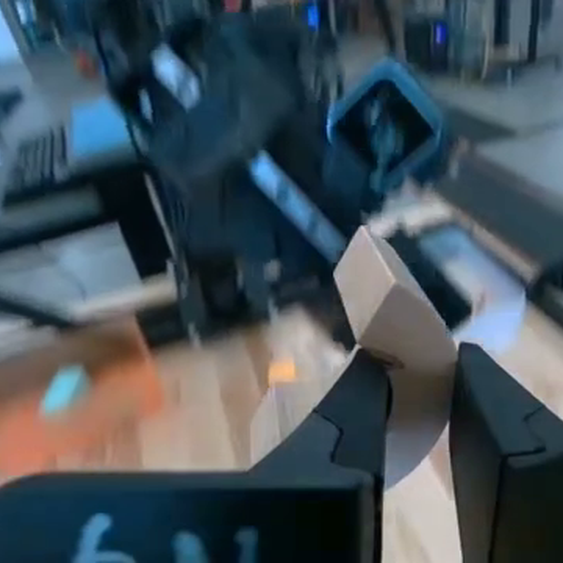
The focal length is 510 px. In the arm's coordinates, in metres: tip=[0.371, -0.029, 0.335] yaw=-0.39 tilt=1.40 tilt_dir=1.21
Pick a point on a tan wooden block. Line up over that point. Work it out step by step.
Tan wooden block: pixel (391, 305)
Spot straight below the gripper: (400, 371)
Gap right in the picture ≈ 0.000 m
Gap up in the picture ≈ -0.003 m
Picture right, in the arm's axes = (cos(yaw), sin(yaw)) = (cos(-0.39), sin(-0.39)) = (0.925, -0.380)
Picture up, in the arm's axes = (-sin(yaw), cos(yaw)) = (0.380, 0.925)
Move = gap right · picture right + gap up · picture up = 0.000 · (0.925, -0.380) + (-0.003) · (0.380, 0.925) = (-0.001, -0.003) m
New position = tip + move = (0.371, -0.029) + (-0.001, -0.003) = (0.370, -0.032) m
Length of the move = √((-0.001)² + (-0.003)²) = 0.003 m
Lined up to begin with (within 0.02 m)? 0.003 < 0.02, so yes
